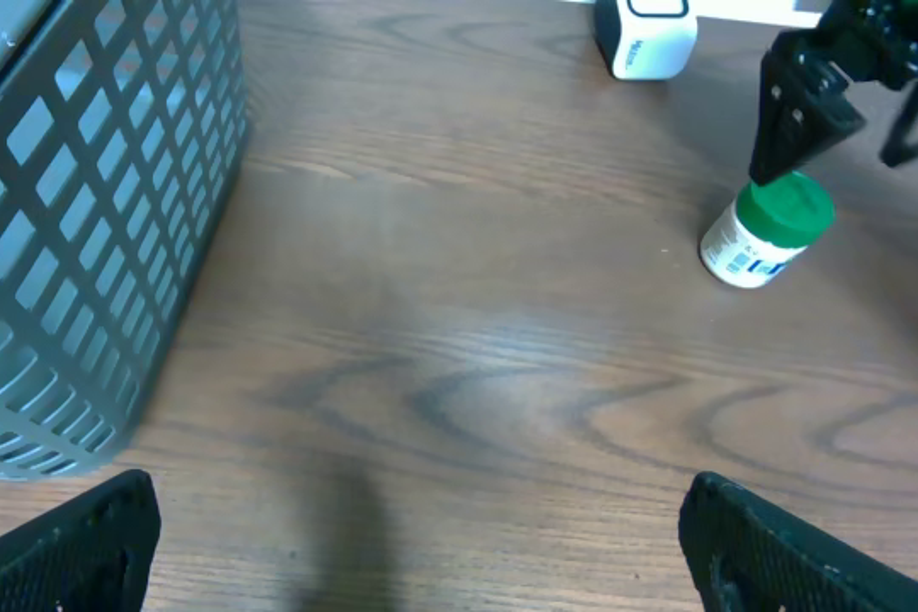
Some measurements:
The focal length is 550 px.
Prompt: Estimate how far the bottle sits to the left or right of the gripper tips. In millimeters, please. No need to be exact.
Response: right 279

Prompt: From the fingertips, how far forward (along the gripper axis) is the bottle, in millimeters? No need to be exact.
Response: 340

